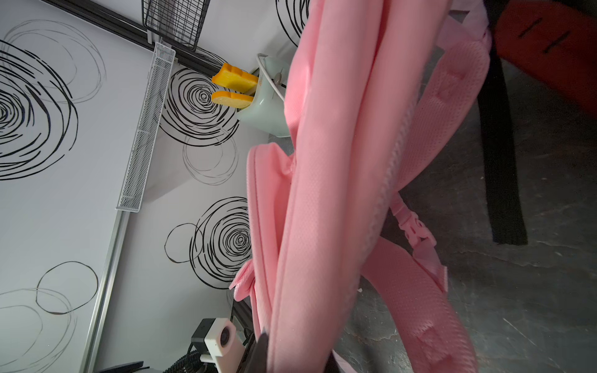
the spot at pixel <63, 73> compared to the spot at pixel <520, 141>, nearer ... spot at pixel <520, 141>
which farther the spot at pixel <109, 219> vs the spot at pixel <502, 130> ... spot at pixel <109, 219>
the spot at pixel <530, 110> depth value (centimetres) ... 20.8
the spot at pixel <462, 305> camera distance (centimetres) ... 24.1
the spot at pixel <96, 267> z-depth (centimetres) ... 52.7
